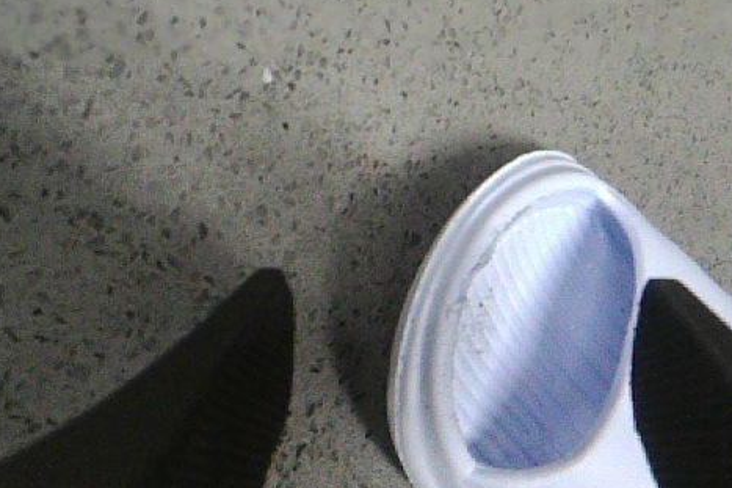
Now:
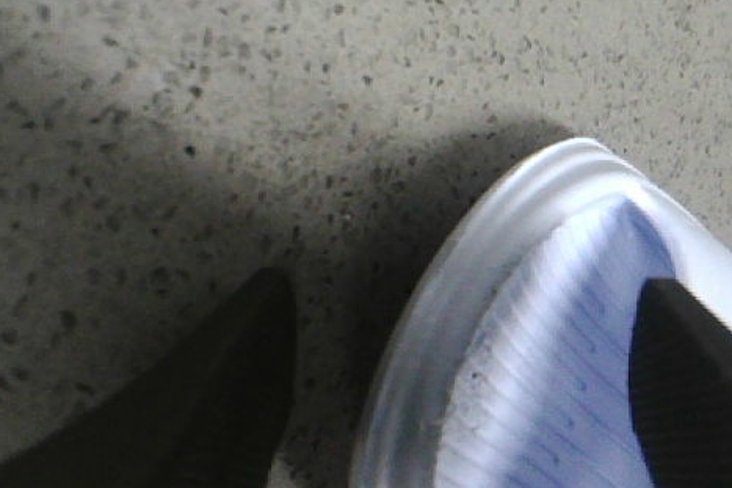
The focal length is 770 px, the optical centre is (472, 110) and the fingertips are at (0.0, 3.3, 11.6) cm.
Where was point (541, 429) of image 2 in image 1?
[533, 367]
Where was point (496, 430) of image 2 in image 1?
[496, 364]
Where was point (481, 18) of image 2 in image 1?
[487, 60]
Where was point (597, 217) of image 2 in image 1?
[572, 206]
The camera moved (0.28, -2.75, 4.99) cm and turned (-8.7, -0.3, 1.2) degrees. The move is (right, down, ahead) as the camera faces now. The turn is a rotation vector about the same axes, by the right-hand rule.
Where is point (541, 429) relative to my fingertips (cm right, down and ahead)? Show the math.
Match in image 1: (533, 367)
Lens distortion: small
Without the rotation = (533, 367) rotated by (8.7, 0.3, -1.2) degrees = (539, 241)
Disparity in y = 241 - 429 = -188 px
Pixels from centre = 241 - 110 = 131 px
Depth = (focal length · move down - pixels from centre · move ahead) / disparity = (770 · (-2.75) - 131 · 4.99) / (-188) = (-2117.5 - 653.69) / (-188) = -2771.19 / (-188) = 14.7 cm
Right of the camera = (x - centre x) · depth / focal length = (541 - 472) · 14.7 / 770 = 1.3 cm
Down from the camera = (y - centre y) · depth / focal length = (429 - 110) · 14.7 / 770 = 6.1 cm
From the fingertips = (right, down, depth) - fingertips = (1.3, 6.1, 14.7) - (0.0, 3.3, 11.6) = (1.3, 2.8, 3.1) cm
If I closed now, would that point be between the fingertips? no
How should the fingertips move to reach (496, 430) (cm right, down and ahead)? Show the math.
Match in image 1: (496, 364)
Lens distortion: small
Without the rotation = (496, 364) rotated by (8.7, 0.3, -1.2) degrees = (503, 239)
Disparity in y = 239 - 430 = -191 px
Pixels from centre = 239 - 110 = 129 px
Depth = (focal length · move down - pixels from centre · move ahead) / disparity = (770 · (-2.75) - 129 · 4.99) / (-191) = (-2117.5 - 643.71) / (-191) = -2761.21 / (-191) = 14.5 cm
Right of the camera = (x - centre x) · depth / focal length = (496 - 472) · 14.5 / 770 = 0.5 cm
Down from the camera = (y - centre y) · depth / focal length = (430 - 110) · 14.5 / 770 = 6.0 cm
From the fingertips = (right, down, depth) - fingertips = (0.5, 6.0, 14.5) - (0.0, 3.3, 11.6) = (0.5, 2.7, 2.9) cm
If I closed now, would that point be between the fingertips? no
